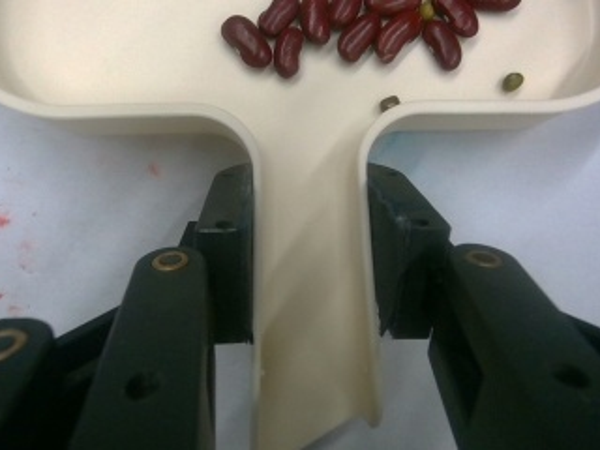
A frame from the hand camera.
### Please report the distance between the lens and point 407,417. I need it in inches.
4 in

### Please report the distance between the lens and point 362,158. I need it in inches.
4 in

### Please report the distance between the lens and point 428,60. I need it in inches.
4 in

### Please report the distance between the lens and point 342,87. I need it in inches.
4 in

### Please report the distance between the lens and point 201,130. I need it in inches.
4 in

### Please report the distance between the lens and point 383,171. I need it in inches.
4 in

